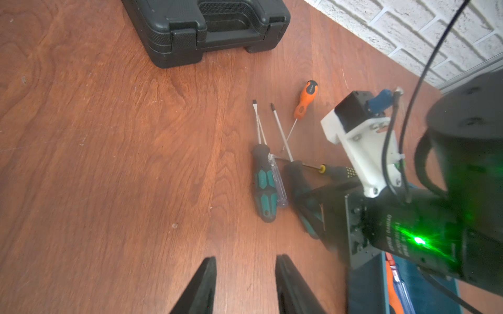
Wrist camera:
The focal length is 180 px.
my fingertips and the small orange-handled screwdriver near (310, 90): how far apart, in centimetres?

About 30.5 cm

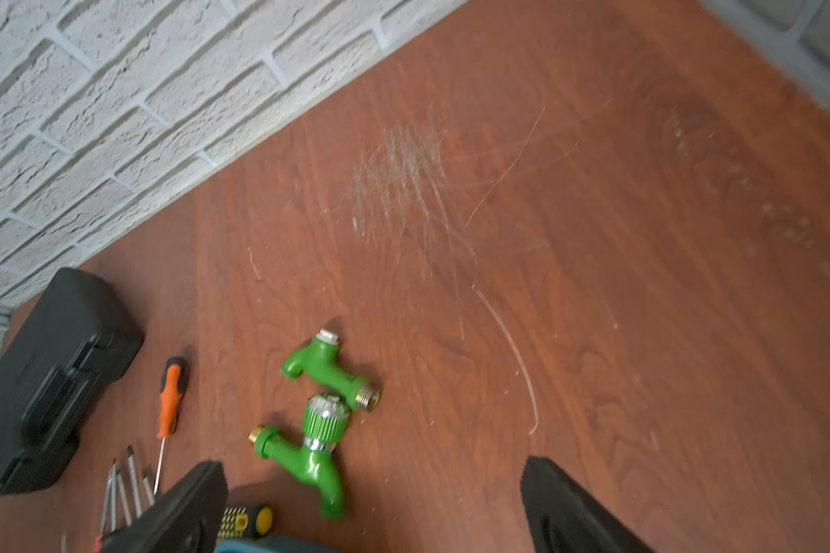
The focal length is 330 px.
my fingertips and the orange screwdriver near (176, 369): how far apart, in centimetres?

About 38.8 cm

